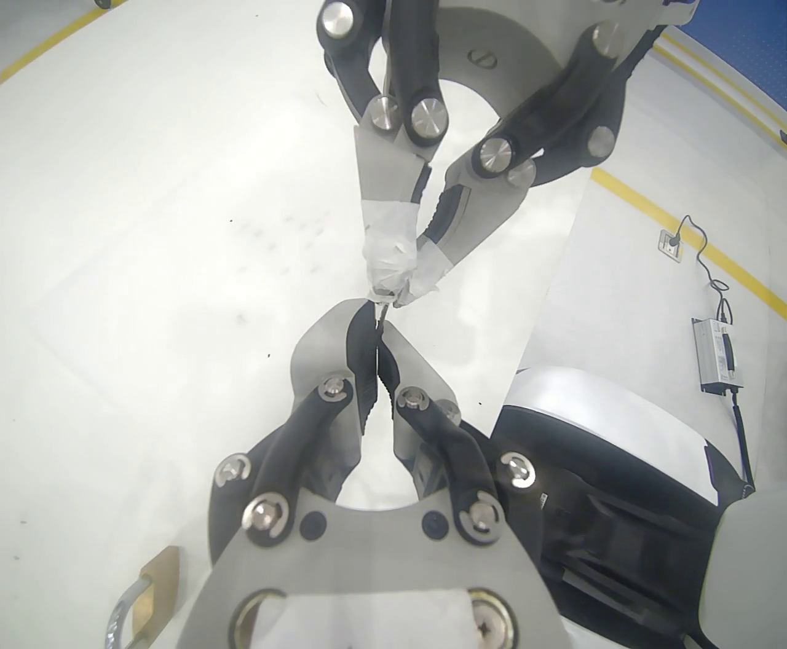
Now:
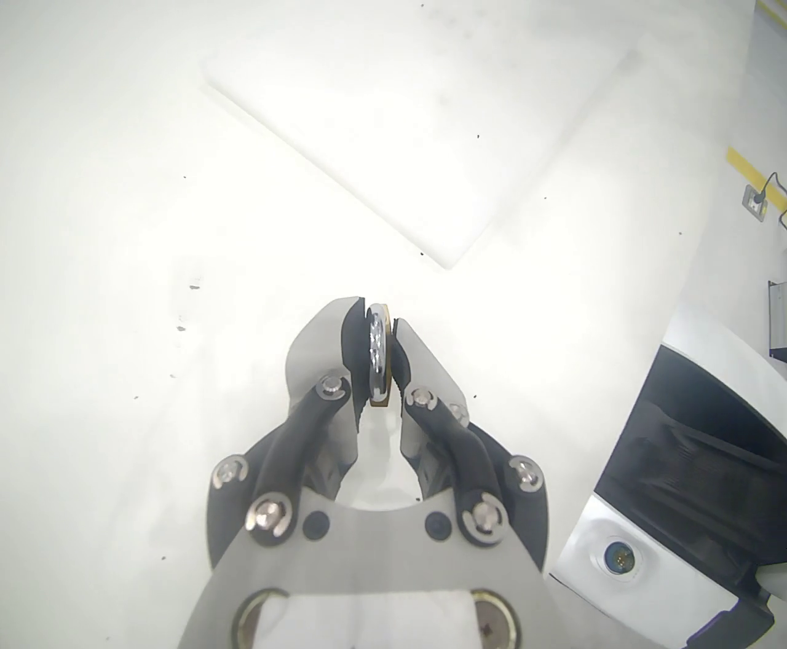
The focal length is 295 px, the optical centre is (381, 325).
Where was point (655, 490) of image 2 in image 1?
[579, 561]
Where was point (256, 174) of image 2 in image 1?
[73, 409]
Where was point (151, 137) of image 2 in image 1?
out of view
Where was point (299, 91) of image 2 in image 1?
[114, 322]
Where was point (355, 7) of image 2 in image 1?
[173, 225]
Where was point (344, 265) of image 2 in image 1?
[146, 490]
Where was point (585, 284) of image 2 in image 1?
[377, 474]
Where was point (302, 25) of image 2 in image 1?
[123, 250]
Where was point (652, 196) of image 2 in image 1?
[452, 371]
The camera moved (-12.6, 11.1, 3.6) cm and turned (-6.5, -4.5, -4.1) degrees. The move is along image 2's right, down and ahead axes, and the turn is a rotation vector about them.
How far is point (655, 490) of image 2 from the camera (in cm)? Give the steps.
Match in image 1: (579, 561)
Lens distortion: too large to triangulate
Depth ≈ 51.5 cm
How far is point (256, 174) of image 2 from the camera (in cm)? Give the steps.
Match in image 1: (73, 409)
Lens distortion: too large to triangulate
Depth ≈ 17.3 cm
